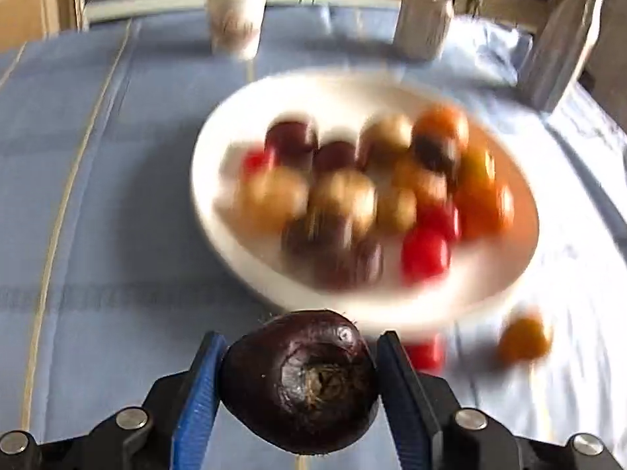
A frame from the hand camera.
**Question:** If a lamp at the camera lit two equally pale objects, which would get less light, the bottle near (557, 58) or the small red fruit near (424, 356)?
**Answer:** the bottle

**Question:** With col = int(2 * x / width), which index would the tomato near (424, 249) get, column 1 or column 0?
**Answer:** column 1

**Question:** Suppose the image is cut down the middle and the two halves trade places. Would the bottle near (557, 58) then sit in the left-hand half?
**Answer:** yes

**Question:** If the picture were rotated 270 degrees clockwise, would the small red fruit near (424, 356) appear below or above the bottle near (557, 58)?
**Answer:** below

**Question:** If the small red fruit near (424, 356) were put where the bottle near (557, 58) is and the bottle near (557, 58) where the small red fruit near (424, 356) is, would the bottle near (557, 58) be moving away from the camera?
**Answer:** no

